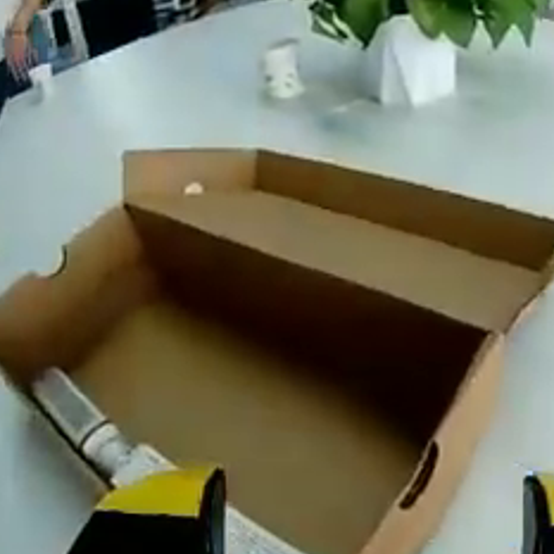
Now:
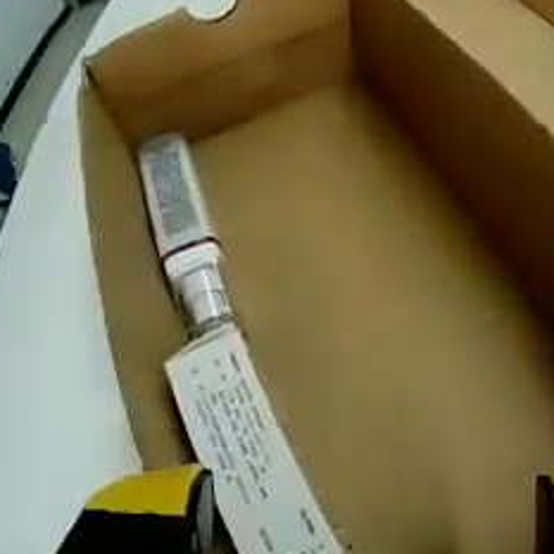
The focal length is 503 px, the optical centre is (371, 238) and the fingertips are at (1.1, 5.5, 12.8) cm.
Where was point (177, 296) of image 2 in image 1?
[98, 466]
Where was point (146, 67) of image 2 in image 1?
[17, 322]
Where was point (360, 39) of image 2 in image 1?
[156, 259]
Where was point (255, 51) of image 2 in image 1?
[90, 289]
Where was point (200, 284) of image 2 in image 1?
[112, 452]
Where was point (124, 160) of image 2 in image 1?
[23, 396]
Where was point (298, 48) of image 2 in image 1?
[119, 279]
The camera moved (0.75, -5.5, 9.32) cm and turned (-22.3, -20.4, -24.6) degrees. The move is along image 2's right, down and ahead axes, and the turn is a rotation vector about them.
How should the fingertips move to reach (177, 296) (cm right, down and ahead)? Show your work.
Match in image 1: (98, 466)
Lens distortion: too large to triangulate
Depth by eye ~ 21.0 cm
Right of the camera ~ -8.6 cm
Down from the camera ~ 2.5 cm
From the fingertips = (right, down, depth) - fingertips = (-8.6, 2.5, 21.0) - (1.1, 5.5, 12.8) = (-9.7, -3.0, 8.2) cm
Would the fingertips close on that exact spot? no
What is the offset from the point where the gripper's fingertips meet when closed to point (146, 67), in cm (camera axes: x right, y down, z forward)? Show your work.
Match in image 1: (17, 322)
Lens distortion: too large to triangulate
Depth by eye ~ 23.2 cm
Right of the camera ~ -11.7 cm
Down from the camera ~ -8.9 cm
From the fingertips = (right, down, depth) - fingertips = (-11.7, -8.9, 23.2) - (1.1, 5.5, 12.8) = (-12.8, -14.4, 10.4) cm
Would the fingertips close on that exact spot? no
